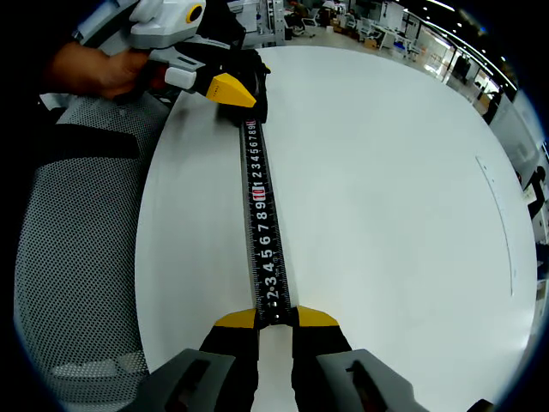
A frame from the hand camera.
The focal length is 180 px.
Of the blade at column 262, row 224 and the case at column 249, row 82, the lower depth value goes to the blade.
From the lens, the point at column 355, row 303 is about thirteen centimetres away.
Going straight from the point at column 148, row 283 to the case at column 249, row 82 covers twenty-four centimetres.
